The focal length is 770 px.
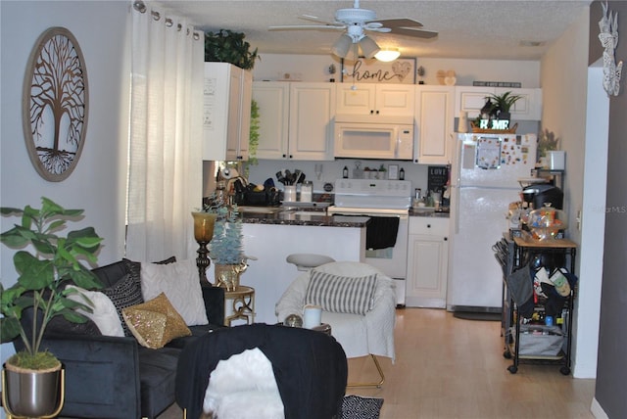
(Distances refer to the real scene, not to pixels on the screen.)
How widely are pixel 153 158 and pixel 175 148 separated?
391 millimetres

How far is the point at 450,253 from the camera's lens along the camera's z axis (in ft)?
24.3

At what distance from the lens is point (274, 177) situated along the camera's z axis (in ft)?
27.9

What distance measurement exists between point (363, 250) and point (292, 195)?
2236 millimetres

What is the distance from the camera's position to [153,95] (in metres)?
5.70

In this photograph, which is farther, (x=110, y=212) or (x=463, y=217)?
(x=463, y=217)

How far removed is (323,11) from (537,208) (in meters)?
2.22

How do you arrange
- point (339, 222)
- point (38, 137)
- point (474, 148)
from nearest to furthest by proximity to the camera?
point (38, 137), point (339, 222), point (474, 148)

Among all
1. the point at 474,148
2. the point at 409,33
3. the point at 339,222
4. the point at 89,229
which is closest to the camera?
the point at 89,229

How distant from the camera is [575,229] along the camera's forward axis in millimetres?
5492

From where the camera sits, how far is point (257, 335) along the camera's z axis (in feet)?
10.1

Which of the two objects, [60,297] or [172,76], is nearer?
[60,297]

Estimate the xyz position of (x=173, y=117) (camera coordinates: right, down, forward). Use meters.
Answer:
(-1.09, -0.71, 5.98)

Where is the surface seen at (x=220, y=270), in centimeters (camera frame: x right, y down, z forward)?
(-66, 43, 546)

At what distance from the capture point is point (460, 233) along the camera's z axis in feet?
23.9

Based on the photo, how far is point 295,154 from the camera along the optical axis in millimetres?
8055

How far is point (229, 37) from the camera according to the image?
677cm

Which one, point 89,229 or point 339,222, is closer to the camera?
point 89,229

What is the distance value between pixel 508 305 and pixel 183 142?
9.38 feet

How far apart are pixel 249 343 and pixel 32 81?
1883 millimetres

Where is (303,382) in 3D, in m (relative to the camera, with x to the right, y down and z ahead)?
(-0.04, 0.70, 3.11)

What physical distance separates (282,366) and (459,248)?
14.6ft

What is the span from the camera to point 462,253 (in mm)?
7289
